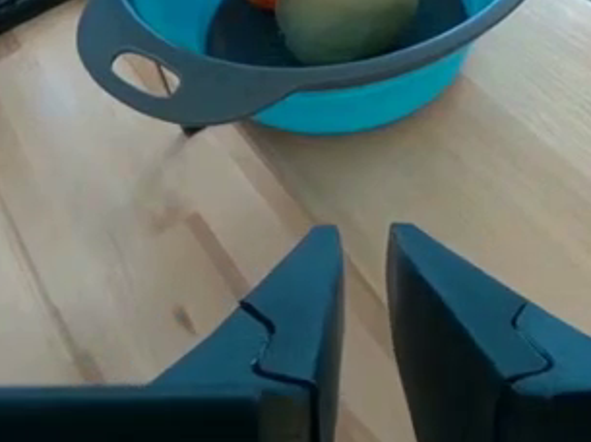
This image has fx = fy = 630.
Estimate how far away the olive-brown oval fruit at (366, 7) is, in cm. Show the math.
True size ≈ 6.7 cm
Endpoints: (276, 7), (417, 7)
Apparent size = 417 - 276 = 141 px
Distance = focal length × true size / apparent size = 630 × 6.7 / 141 = 29.9 cm
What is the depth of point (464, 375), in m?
0.069
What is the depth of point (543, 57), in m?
0.322
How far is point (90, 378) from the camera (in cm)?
40.2
